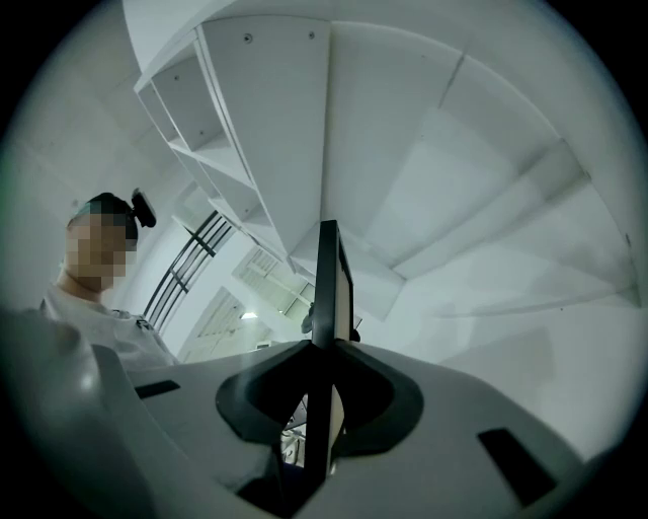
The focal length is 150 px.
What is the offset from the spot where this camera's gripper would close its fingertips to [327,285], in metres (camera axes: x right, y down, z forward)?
(0.010, -0.037, 0.008)

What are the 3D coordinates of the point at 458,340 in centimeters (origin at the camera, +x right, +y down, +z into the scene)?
(26.4, 15.1, 22.6)

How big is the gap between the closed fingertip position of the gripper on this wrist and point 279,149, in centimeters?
34.5

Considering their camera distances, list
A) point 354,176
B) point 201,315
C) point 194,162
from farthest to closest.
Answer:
point 201,315 → point 194,162 → point 354,176

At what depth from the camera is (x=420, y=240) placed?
0.47m

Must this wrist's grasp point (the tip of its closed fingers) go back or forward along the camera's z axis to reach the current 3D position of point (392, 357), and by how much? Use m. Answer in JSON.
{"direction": "back", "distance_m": 0.032}

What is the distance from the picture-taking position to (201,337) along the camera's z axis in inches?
84.99

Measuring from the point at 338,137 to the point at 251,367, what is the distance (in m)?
0.50

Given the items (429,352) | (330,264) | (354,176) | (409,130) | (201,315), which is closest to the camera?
(330,264)

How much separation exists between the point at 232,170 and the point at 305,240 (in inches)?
17.38

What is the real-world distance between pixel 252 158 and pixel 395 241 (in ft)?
1.78

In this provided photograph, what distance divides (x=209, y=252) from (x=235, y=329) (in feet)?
6.16

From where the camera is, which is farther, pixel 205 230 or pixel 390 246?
pixel 205 230

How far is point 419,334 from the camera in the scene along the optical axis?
0.35 metres

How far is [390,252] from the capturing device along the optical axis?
64.6 cm

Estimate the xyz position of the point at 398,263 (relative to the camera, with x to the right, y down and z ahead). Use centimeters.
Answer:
(33.1, -0.3, 64.4)

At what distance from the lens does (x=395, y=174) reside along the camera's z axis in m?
0.35

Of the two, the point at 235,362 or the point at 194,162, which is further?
the point at 194,162

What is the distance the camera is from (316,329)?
0.342ft

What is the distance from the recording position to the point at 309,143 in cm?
32.9

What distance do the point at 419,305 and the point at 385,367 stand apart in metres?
0.47

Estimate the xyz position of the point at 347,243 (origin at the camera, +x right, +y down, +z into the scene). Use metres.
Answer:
(0.111, -0.093, 0.708)

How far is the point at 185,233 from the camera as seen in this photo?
2252 millimetres

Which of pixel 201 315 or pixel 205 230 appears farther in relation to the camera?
pixel 205 230

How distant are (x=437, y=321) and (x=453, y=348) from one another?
9.8cm

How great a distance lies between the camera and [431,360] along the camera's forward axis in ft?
0.84

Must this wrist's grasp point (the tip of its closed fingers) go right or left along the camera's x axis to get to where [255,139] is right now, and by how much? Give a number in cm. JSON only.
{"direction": "left", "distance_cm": 11.1}
